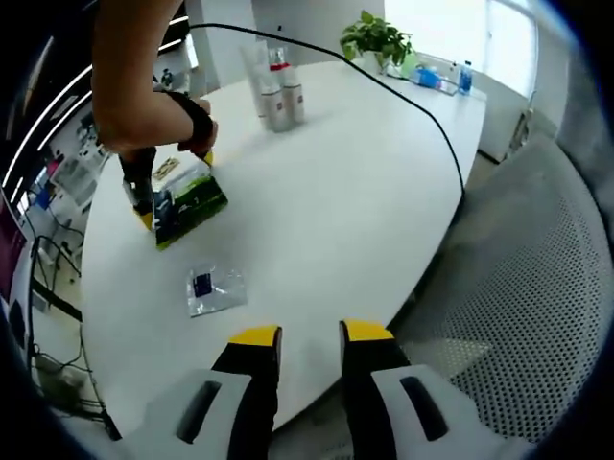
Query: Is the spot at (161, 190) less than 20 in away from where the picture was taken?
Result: yes
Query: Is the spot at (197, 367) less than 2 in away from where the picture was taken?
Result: no
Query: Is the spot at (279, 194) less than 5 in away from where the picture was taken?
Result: no
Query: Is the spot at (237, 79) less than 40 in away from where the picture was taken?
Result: no
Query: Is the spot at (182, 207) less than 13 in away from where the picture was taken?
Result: yes
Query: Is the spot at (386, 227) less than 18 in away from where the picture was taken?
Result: yes
